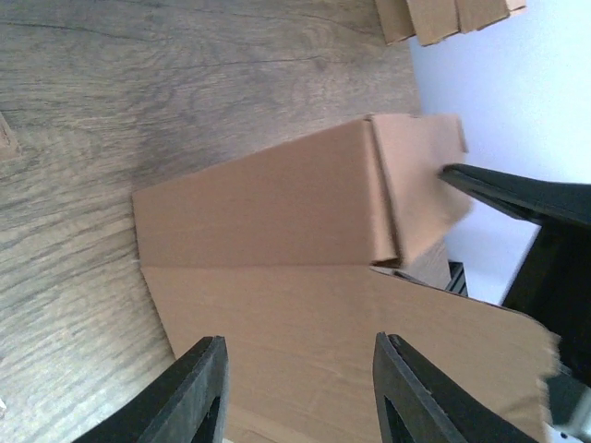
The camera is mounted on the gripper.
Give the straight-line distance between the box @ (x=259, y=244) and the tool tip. I estimate 71 mm.
